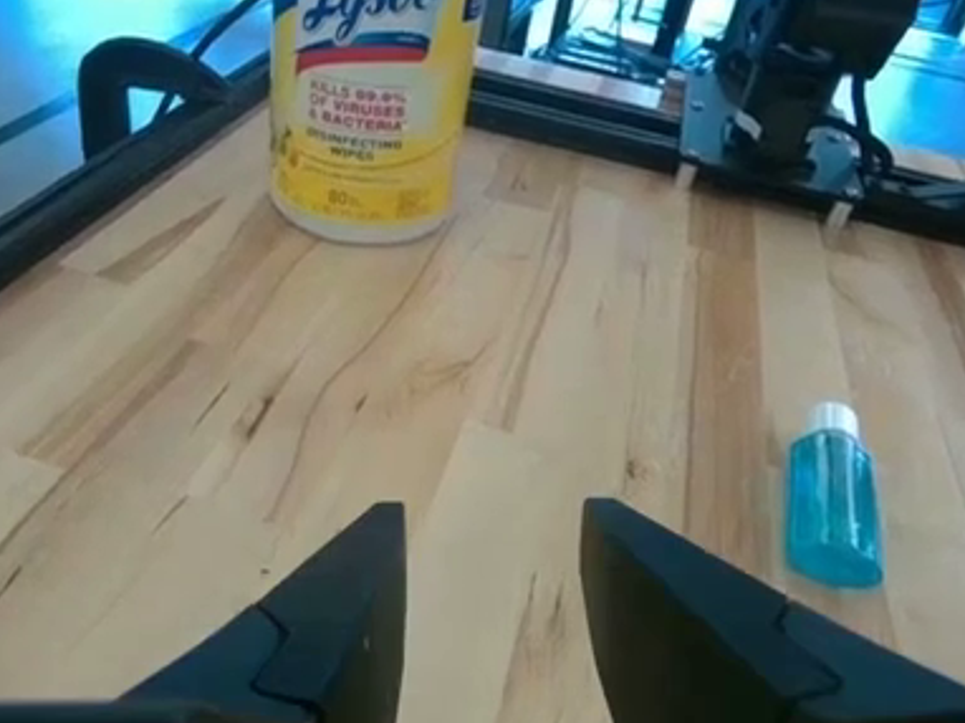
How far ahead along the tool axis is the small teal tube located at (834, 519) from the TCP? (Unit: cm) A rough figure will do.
18 cm more.

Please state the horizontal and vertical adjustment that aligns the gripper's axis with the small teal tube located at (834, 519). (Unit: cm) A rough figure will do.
Move 14 cm to the right and 10 cm down.

